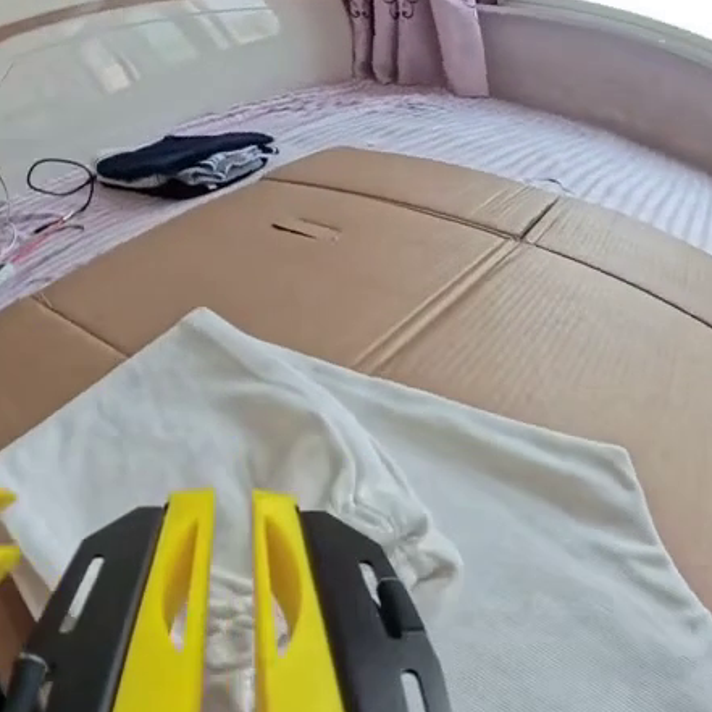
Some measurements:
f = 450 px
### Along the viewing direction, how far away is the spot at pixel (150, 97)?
1.663 m

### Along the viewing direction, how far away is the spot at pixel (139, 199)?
1.192 m

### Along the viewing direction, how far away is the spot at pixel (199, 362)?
0.517 m

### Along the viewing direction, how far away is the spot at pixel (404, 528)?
0.360 m

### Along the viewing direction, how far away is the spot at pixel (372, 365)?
0.569 m

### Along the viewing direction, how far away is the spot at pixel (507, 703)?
0.256 m

